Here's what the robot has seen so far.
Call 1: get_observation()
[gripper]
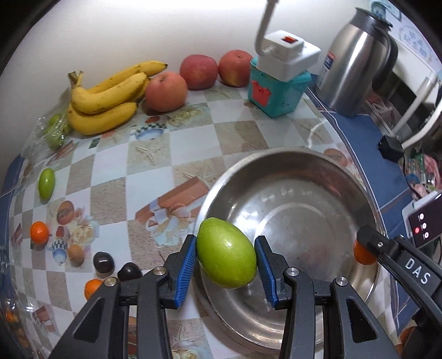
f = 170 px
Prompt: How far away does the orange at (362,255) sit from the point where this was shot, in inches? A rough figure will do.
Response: Roughly 5 inches from the viewpoint.

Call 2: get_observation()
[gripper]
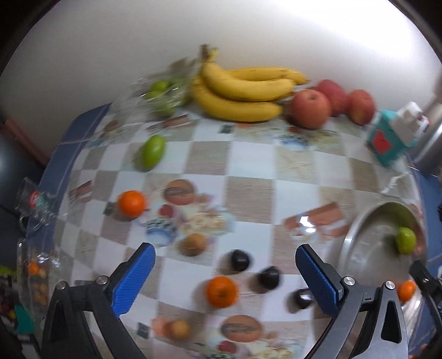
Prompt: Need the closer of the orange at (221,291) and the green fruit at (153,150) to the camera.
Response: The orange sits closer.

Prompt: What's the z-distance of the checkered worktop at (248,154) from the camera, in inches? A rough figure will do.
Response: 10 inches or so.

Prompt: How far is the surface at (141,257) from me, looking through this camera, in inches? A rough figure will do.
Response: I'd say 3 inches.

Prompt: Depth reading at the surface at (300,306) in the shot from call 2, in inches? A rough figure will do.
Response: That's 6 inches.

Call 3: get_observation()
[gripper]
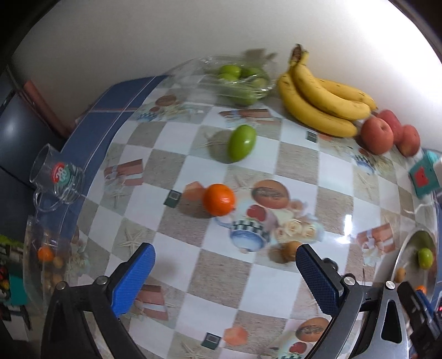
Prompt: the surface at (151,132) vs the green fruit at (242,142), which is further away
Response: The surface at (151,132) is the farther one.

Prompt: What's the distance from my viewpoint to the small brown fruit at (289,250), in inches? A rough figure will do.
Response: Depth: 7 inches.

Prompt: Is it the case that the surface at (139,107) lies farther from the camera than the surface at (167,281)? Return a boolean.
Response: True

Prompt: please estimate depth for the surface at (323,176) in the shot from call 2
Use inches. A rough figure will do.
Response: Roughly 9 inches from the viewpoint.

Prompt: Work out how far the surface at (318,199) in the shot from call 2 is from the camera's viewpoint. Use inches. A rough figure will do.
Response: Roughly 8 inches.

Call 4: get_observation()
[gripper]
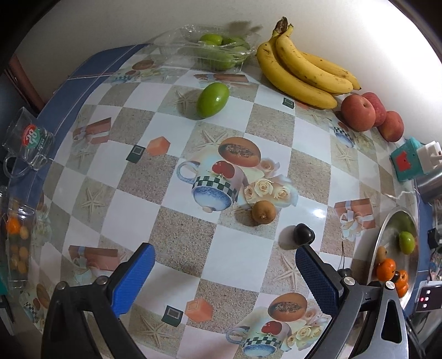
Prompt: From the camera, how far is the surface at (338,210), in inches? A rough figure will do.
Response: Somewhere near 8 inches.

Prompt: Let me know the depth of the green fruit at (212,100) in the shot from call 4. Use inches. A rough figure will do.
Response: 8 inches.

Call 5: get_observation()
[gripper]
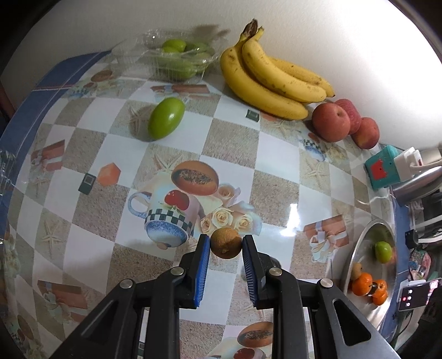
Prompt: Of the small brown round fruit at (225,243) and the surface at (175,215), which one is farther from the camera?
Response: It's the surface at (175,215).

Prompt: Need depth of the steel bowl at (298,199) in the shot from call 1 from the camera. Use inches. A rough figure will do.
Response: Somewhere near 8 inches.

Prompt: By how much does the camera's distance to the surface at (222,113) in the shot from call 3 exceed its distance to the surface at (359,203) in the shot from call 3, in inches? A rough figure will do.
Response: I'd say 3 inches.

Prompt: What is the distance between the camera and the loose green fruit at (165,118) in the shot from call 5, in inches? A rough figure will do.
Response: The depth is 7 inches.

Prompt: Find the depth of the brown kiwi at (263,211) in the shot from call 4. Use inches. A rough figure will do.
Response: The depth is 7 inches.

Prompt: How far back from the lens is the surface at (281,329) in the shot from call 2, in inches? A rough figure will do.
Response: 6 inches or so.

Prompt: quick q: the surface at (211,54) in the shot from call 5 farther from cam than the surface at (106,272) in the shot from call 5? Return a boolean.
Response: True

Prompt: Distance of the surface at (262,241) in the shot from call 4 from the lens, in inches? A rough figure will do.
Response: 7 inches, roughly.

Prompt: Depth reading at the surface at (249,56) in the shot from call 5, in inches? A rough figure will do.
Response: Roughly 7 inches from the viewpoint.

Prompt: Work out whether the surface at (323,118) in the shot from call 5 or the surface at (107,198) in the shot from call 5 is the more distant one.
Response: The surface at (323,118) in the shot from call 5, I'd say.

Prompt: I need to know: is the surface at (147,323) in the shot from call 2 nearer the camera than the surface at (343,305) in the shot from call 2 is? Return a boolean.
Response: False

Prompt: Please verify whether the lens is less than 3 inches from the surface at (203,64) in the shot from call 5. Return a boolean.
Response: False

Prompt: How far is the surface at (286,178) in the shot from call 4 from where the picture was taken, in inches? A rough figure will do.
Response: That's 8 inches.

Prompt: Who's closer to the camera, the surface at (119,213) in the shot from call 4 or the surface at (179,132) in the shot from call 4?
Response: The surface at (119,213) in the shot from call 4 is the nearer one.

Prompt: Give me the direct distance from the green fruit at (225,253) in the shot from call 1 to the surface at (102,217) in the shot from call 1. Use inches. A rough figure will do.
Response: Straight line: 7 inches.

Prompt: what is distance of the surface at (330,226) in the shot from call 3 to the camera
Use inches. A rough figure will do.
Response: 8 inches from the camera.

